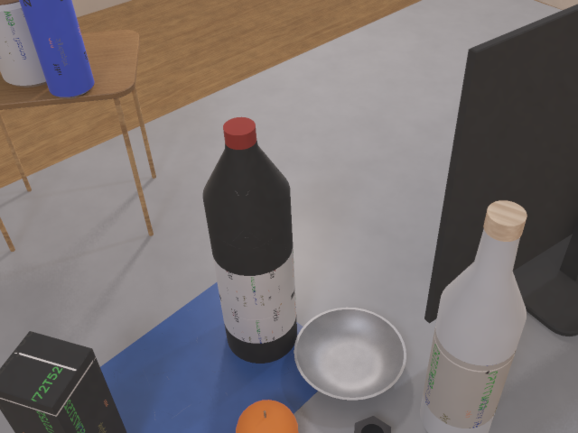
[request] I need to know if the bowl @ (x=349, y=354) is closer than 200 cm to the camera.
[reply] Yes.
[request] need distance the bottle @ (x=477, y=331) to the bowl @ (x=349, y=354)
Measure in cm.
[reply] Roughly 24.1 cm in a straight line.
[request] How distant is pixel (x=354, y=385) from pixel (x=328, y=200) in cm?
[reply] approx 33.1 cm
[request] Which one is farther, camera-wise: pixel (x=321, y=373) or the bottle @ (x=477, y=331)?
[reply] Pixel (x=321, y=373) sits farther back.
